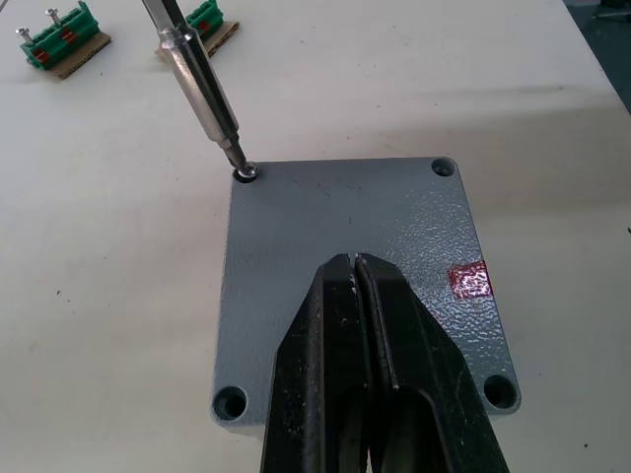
Q: farther from camera: the lid at pixel 345,212 than point 54,319?
(A) Yes
(B) No
A: B
Q: Looking at this photo, what's the depth of point 422,334?
(A) 3.6 centimeters
(B) 7.0 centimeters
(C) 1.9 centimeters
A: B
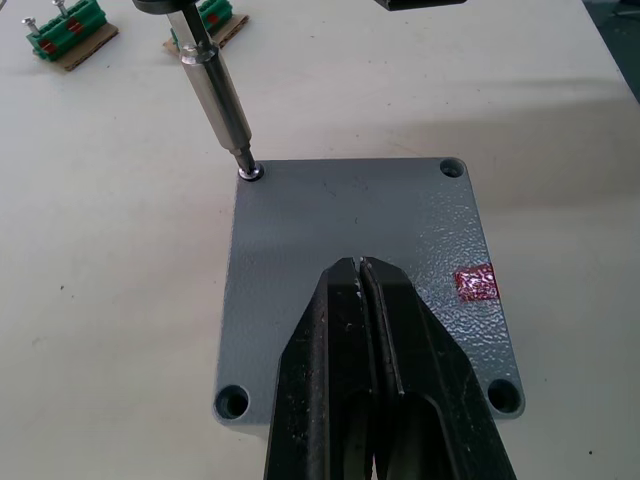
Q: farther from camera: the lid at pixel 340,215 than point 122,262?
(A) No
(B) Yes
A: A
Q: Looking at this photo, what's the depth of the screw at pixel 250,172?
(A) 22.7 centimeters
(B) 6.1 centimeters
(C) 11.8 centimeters
A: C
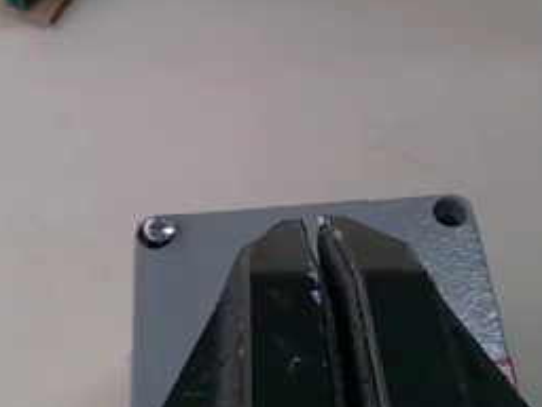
Q: farther from camera: point 485,293 than point 43,62?
(A) No
(B) Yes
A: A
Q: Looking at this photo, what's the depth of point 348,329?
(A) 7.3 centimeters
(B) 11.7 centimeters
(C) 18.7 centimeters
A: A
